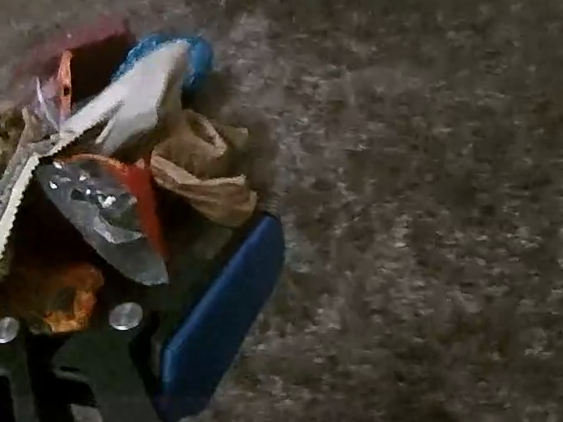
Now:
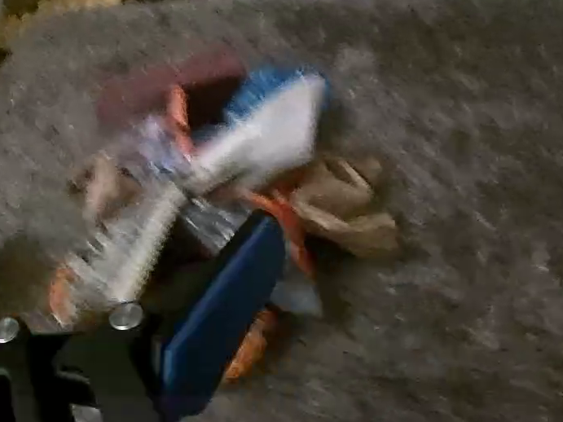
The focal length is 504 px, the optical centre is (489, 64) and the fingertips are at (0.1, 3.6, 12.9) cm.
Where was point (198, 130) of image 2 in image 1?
[84, 97]
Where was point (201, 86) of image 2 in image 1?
[87, 50]
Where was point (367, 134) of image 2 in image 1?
[247, 101]
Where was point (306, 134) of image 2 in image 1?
[164, 92]
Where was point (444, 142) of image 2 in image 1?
[319, 109]
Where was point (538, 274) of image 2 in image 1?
[396, 251]
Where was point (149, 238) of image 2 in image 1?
[10, 204]
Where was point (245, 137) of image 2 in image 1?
[114, 98]
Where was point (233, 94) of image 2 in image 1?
[122, 61]
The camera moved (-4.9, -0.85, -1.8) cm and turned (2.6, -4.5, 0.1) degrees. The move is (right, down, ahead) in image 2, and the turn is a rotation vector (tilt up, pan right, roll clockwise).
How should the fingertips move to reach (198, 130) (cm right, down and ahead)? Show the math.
Match in image 1: (84, 97)
Lens distortion: too large to triangulate
Estimated depth ≈ 26.6 cm
Right of the camera ≈ -17.6 cm
Down from the camera ≈ 4.0 cm
Offset = (right, down, depth) - fingertips = (-17.6, 4.0, 26.6) - (0.1, 3.6, 12.9) = (-17.7, 0.4, 13.7) cm
Would closing now pinch that exact spot? no
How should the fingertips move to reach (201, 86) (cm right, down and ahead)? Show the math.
Match in image 1: (87, 50)
Lens distortion: too large to triangulate
Estimated depth ≈ 26.9 cm
Right of the camera ≈ -17.4 cm
Down from the camera ≈ 1.3 cm
Offset = (right, down, depth) - fingertips = (-17.4, 1.3, 26.9) - (0.1, 3.6, 12.9) = (-17.5, -2.3, 14.0) cm
Would closing now pinch that exact spot? no
